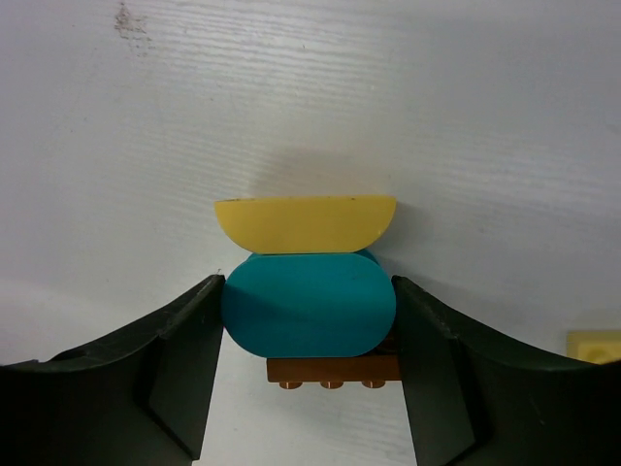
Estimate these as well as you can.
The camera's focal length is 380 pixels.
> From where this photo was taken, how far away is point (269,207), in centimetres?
Point (269,207) sits about 13.0cm away.
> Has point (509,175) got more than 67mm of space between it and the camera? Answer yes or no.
Yes.
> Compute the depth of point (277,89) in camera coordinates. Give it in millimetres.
Maybe 159mm.
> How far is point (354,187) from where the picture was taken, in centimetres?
16.1cm.
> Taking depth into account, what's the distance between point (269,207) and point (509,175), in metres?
Around 0.095m, point to point.
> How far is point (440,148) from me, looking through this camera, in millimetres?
The camera is 152mm from point (440,148).
